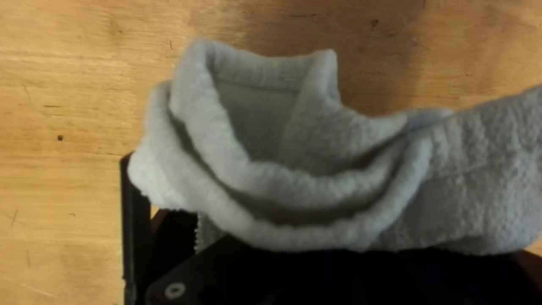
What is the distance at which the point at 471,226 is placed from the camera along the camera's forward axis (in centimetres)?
7.8

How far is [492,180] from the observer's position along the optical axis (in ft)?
0.247

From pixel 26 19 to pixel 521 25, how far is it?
35.5cm

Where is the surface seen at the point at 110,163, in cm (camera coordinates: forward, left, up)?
(24.7, 12.8, -0.7)

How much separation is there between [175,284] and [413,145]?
0.241 ft

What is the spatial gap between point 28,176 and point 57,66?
0.302 ft

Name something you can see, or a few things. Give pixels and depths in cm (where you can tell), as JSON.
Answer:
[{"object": "box wall", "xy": [129, 220]}, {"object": "towel", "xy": [338, 127], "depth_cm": 8.1}]

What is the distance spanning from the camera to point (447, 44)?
0.765 feet

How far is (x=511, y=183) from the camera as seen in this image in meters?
0.075

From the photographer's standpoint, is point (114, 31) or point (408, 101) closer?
point (114, 31)

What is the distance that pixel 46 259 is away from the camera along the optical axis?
26.9 centimetres

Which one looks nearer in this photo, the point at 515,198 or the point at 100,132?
the point at 515,198

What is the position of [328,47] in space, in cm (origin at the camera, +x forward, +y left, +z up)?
(22.9, -4.1, 7.9)

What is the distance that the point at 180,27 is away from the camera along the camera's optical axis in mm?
220

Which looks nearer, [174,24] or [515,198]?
[515,198]

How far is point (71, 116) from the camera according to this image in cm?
23.4

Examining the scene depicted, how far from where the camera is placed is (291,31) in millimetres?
225
